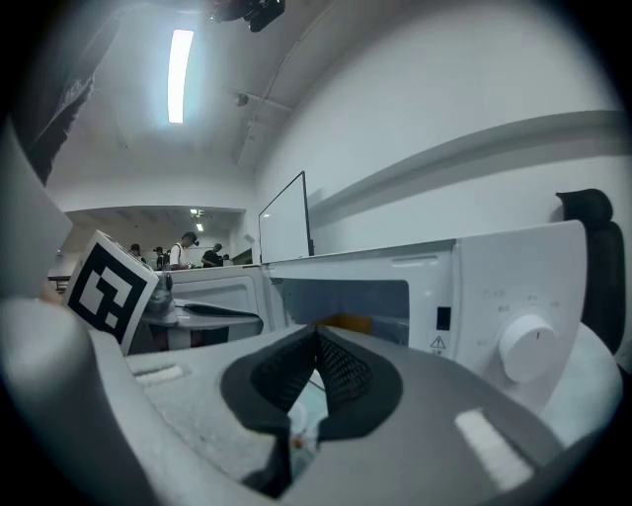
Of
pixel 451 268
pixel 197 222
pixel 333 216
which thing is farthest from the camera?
pixel 197 222

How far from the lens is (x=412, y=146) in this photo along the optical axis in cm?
61.8

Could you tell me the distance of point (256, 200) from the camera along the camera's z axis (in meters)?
2.72

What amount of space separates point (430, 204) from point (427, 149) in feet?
0.98

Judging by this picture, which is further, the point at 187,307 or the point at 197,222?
the point at 197,222

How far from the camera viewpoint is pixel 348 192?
1074 millimetres

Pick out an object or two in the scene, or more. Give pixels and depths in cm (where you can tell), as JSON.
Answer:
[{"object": "food container", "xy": [346, 321], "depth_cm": 37.0}, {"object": "round knob", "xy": [523, 349]}, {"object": "microwave", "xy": [494, 278]}]

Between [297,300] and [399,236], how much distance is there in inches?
31.07

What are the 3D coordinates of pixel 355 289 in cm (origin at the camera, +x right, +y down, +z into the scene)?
(13.0, 12.3, 47.5)

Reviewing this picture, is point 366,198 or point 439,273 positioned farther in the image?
point 366,198

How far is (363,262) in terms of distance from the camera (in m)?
0.16

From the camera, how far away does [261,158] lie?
98.76 inches

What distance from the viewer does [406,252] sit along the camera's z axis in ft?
0.42

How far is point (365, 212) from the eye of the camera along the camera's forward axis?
1067 millimetres

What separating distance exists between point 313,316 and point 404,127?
1.06 m

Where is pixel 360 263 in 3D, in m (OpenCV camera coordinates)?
(0.050, 0.013, 0.165)

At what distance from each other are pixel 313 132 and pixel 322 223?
94.5 centimetres

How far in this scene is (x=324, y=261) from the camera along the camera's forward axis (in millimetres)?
204
